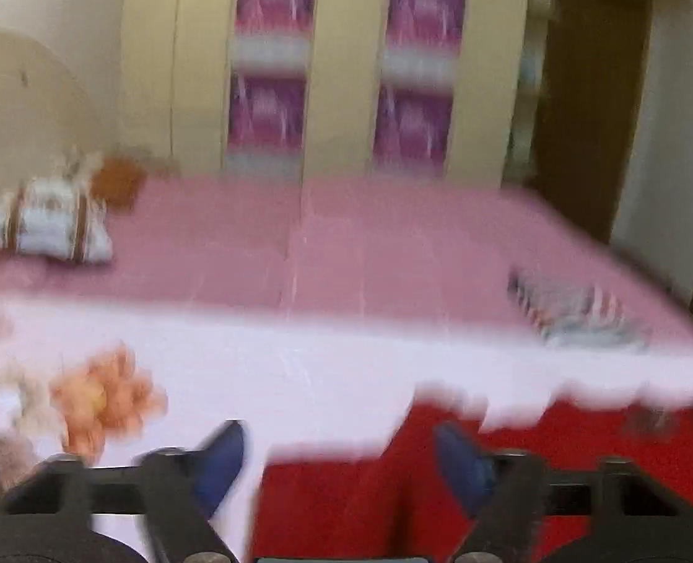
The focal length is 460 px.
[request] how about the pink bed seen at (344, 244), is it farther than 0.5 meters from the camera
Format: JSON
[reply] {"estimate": true}
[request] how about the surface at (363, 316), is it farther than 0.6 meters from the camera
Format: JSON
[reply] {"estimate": true}
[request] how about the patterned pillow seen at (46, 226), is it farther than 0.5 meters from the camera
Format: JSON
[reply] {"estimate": true}
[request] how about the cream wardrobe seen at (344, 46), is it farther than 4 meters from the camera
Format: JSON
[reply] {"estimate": false}
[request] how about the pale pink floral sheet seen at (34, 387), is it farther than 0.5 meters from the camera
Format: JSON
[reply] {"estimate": false}
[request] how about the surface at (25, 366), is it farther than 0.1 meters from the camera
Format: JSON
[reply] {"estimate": true}
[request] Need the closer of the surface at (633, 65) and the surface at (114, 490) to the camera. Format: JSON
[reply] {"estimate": "surface at (114, 490)"}
